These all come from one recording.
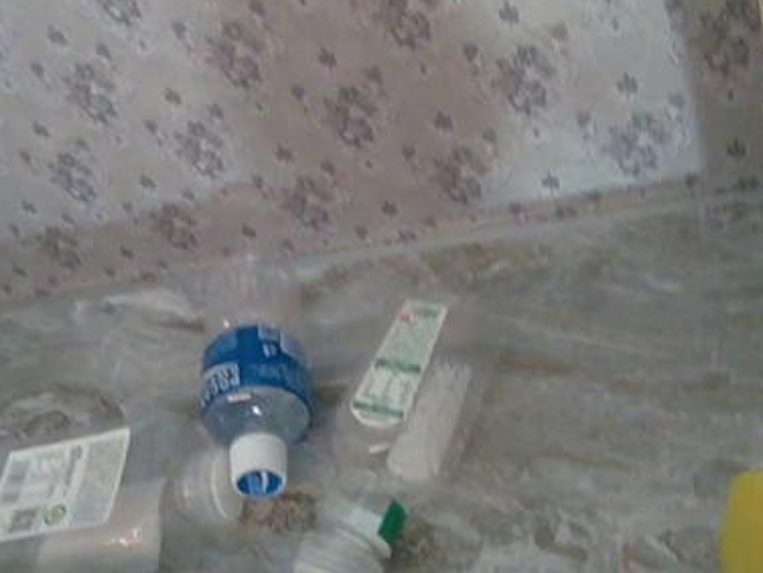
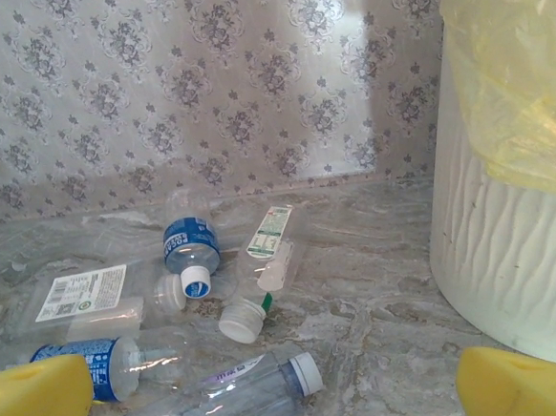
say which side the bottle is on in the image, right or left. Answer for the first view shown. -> Left
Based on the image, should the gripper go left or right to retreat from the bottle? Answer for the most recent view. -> Right
